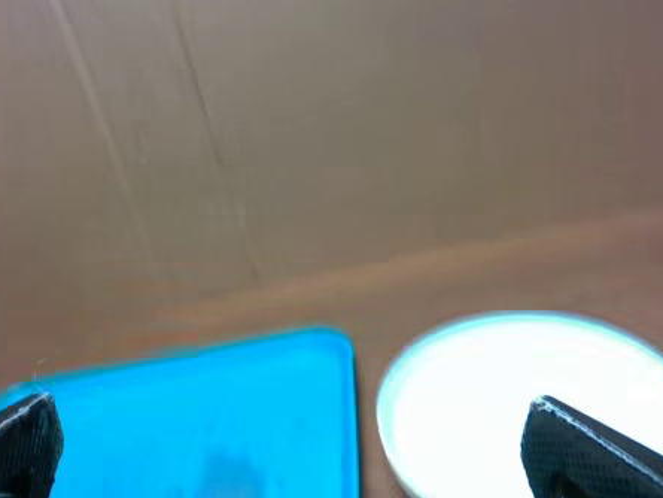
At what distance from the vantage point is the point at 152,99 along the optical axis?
579 millimetres

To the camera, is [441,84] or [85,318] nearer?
[441,84]

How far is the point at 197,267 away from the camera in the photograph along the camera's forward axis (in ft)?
2.167

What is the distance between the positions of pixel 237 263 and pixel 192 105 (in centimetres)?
21.4

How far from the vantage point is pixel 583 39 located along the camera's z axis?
0.537m

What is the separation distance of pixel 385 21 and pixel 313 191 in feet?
0.693

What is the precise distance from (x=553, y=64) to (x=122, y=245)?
0.579m

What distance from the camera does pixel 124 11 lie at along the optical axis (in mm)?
542

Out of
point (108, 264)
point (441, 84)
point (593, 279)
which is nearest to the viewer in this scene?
point (593, 279)

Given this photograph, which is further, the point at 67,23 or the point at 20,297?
the point at 20,297

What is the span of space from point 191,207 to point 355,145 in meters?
0.230

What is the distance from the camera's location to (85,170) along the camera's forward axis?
61.6 cm

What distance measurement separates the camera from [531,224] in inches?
24.24

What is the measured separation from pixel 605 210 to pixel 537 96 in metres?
0.164

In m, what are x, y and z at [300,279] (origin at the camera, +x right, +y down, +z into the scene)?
(-0.044, 0.040, 0.646)

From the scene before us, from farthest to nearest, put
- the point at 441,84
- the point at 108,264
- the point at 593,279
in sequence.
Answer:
the point at 108,264 → the point at 441,84 → the point at 593,279

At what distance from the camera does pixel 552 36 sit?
537 millimetres

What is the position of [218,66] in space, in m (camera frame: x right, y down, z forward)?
(-0.136, -0.217, 0.562)

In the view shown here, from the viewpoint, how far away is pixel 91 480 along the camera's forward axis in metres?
0.382

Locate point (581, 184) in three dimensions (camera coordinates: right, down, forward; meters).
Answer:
(0.293, -0.077, 0.594)

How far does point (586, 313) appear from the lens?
0.435 metres

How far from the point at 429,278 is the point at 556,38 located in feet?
0.960
